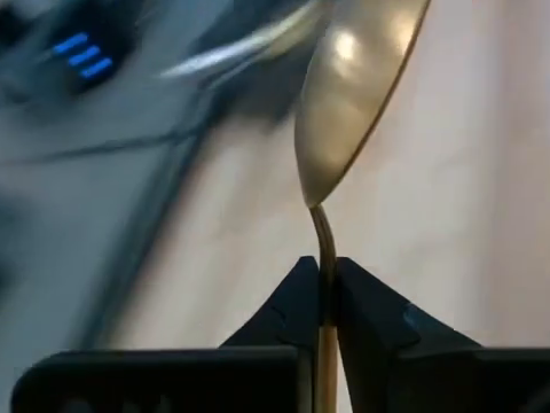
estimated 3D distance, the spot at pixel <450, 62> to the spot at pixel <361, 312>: 36.6 cm
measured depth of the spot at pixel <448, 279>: 25.7 cm
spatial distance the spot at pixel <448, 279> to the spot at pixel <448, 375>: 24.2 cm
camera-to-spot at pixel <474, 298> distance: 24.2 cm
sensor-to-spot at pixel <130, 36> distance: 325.2 cm
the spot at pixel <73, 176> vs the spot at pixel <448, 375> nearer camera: the spot at pixel <448, 375>
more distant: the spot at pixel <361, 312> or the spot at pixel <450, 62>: the spot at pixel <450, 62>
